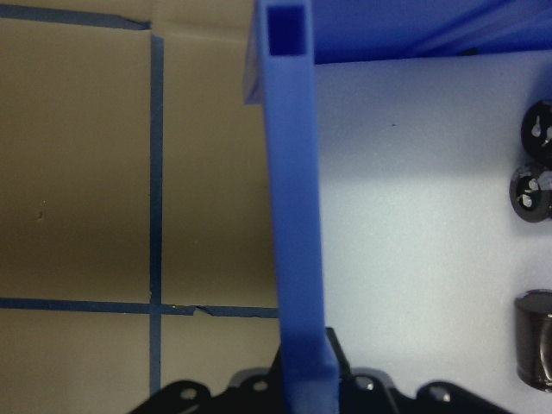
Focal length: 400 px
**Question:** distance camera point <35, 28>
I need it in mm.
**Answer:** I'd say 309 millimeters.

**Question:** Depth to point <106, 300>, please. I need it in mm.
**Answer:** Approximately 356 millimeters.

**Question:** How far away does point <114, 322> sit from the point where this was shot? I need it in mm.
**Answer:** Around 360 millimeters.

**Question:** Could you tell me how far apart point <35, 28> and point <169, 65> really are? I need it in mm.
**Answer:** It's about 105 millimeters.

